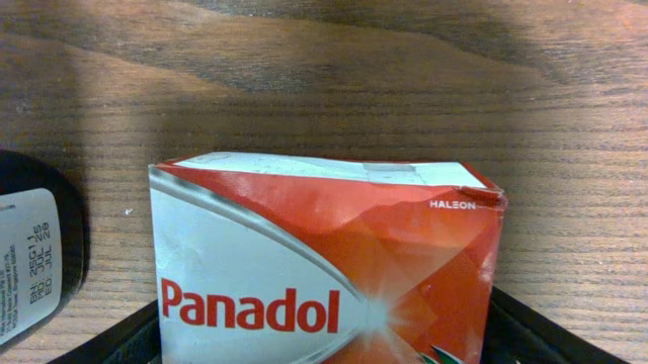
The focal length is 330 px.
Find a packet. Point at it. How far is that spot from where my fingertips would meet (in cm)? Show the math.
Where the fingertips would meet: pixel (323, 299), depth ≈ 9.5 cm
Packet: pixel (325, 254), depth ≈ 6.3 cm
Ahead = object depth - fingertip depth = 6.3 - 9.5 = -3.2 cm
Right of the fingertips ≈ 0.1 cm
Down from the fingertips ≈ -2.0 cm
Straight-line distance = √(ahead² + right² + down²) = √((-3.2)² + 0.1² + (-2.0)²) = 3.8 cm
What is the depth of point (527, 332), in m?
0.067
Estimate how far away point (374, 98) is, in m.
0.091
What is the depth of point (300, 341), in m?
0.065
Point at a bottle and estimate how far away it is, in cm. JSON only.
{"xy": [44, 234], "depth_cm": 8.3}
